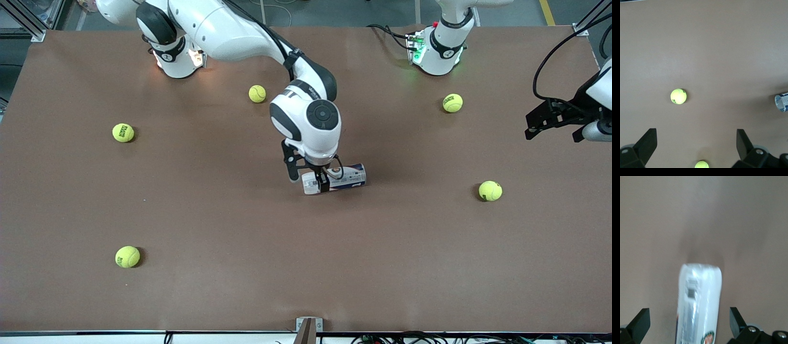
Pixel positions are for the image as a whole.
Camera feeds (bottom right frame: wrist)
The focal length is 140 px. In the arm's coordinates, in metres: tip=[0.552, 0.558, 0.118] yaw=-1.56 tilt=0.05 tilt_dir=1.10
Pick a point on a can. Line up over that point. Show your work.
Can: pixel (699, 305)
Going straight down, the gripper lands at: (692, 297)
Gap right in the image ≈ 0.011 m
Gap up in the image ≈ -0.013 m
Image right, in the arm's axes = (cos(yaw), sin(yaw)) = (cos(-1.56), sin(-1.56)) = (0.011, -1.000)
Image up, in the arm's axes = (-sin(yaw), cos(yaw)) = (1.000, 0.011)
Move = gap right × image right + gap up × image up = 0.011 × (0.011, -1.000) + (-0.013) × (1.000, 0.011) = (-0.013, -0.011) m
Goal = tip + move = (0.552, 0.558) + (-0.013, -0.011) = (0.539, 0.547) m
Length of the move = √((-0.013)² + (-0.011)²) = 0.017 m
Already lined up (within 0.02 m)? 0.017 < 0.02, so yes
